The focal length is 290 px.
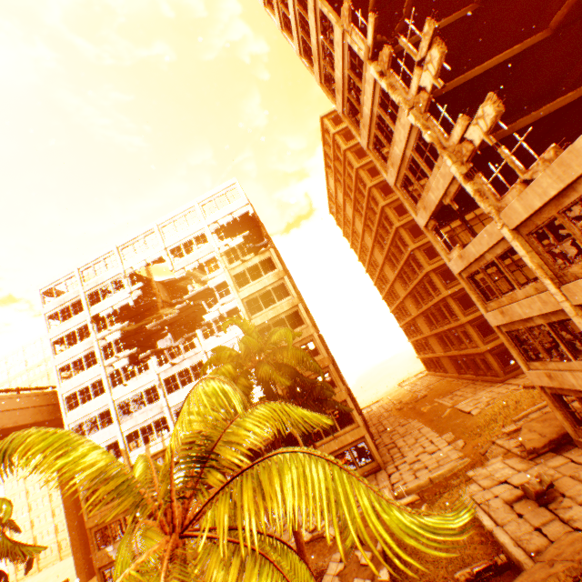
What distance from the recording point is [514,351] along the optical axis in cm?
1352

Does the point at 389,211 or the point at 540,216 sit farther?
the point at 389,211

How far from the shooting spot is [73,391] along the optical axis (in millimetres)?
28516

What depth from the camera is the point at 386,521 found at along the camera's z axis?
3.33 metres

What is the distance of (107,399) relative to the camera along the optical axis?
90.4 feet

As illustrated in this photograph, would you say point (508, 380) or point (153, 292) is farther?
point (153, 292)

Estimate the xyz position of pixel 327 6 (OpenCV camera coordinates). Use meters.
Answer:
(1.81, -13.93, 14.27)

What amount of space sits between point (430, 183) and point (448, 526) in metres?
13.4

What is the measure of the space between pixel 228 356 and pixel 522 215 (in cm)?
1271

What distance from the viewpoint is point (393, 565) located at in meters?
11.9

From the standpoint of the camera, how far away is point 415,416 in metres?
31.4

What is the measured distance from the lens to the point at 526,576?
24.8 ft

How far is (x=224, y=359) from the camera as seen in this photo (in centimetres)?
1445

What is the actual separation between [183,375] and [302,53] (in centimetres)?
3036

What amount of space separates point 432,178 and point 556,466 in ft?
42.8

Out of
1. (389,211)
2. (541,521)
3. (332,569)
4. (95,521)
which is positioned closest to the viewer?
(541,521)

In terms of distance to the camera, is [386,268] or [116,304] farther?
[386,268]

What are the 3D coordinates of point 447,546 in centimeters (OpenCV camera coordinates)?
(175, 285, 325)

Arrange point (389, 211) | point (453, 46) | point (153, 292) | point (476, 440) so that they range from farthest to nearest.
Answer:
1. point (153, 292)
2. point (389, 211)
3. point (476, 440)
4. point (453, 46)

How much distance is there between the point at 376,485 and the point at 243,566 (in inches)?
806

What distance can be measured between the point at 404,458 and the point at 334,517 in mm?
22833

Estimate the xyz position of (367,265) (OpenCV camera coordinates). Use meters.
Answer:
(13.93, -4.70, 52.75)

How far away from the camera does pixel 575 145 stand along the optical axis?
6.88 meters
